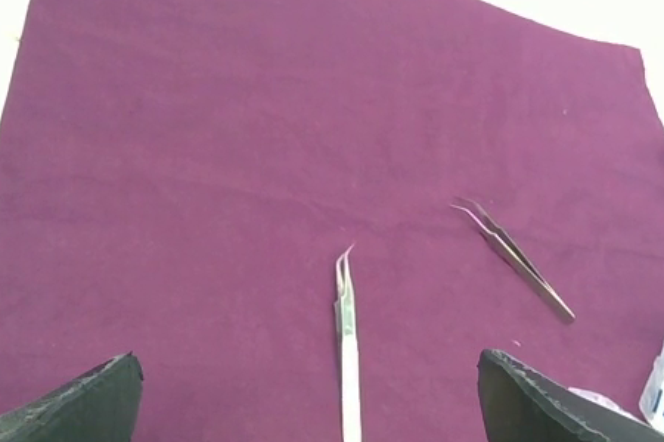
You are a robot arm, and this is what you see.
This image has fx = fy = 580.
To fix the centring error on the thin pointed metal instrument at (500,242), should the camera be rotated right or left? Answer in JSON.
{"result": "right"}

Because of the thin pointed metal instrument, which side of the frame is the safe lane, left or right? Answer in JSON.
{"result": "left"}

